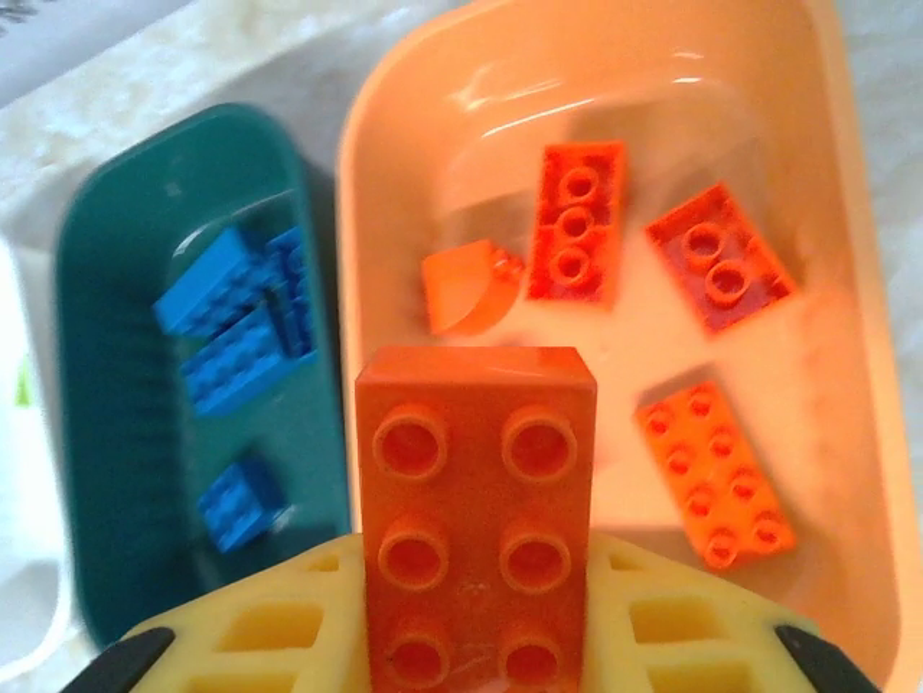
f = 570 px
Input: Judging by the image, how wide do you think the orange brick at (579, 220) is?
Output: Around 3.3 centimeters.
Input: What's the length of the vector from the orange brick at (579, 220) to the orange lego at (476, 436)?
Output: Around 16.8 centimeters.
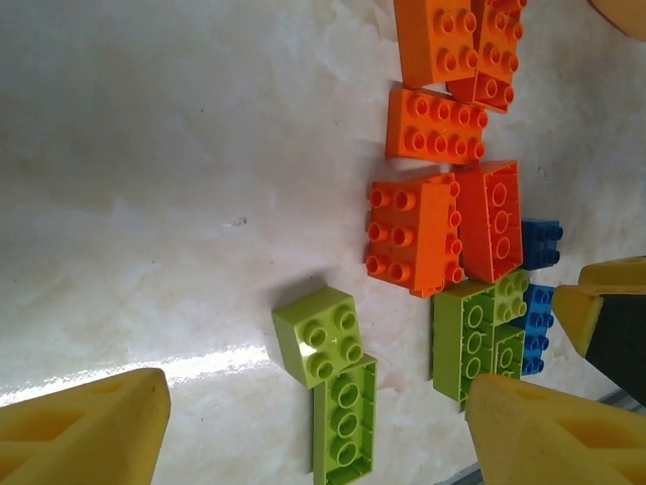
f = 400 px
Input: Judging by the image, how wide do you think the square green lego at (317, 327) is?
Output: Around 3.6 centimeters.
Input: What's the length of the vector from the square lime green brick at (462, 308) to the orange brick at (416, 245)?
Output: Around 6.2 centimeters.
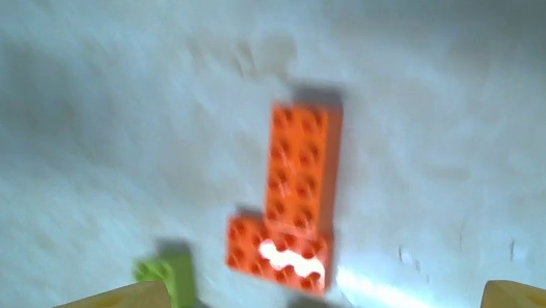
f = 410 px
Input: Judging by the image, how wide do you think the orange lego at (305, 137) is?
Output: Around 3.6 centimeters.
